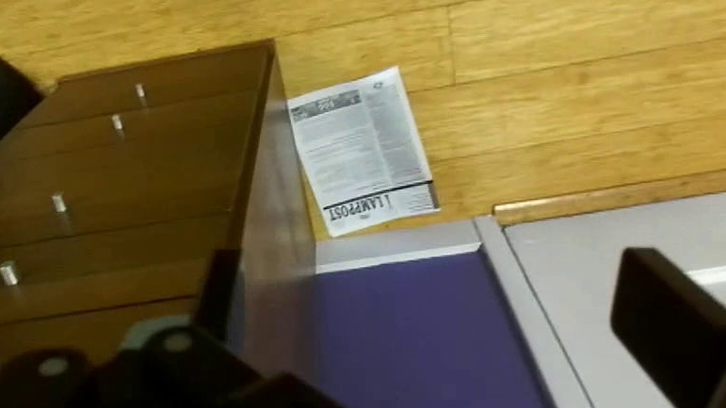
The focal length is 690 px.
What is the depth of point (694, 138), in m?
1.244
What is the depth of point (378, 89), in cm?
120.2
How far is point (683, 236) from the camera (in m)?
1.187
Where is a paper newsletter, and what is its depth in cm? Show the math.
Pixel: (363, 152)
Edge pixels: (340, 85), (383, 223)
Span in pixels = √((383 − 340)² + (223 − 85)²) = 145 px
True span ≈ 27.9 cm
Distance = focal length × true span ÷ span in pixels = 690 × 27.9 ÷ 145 = 132.8 cm
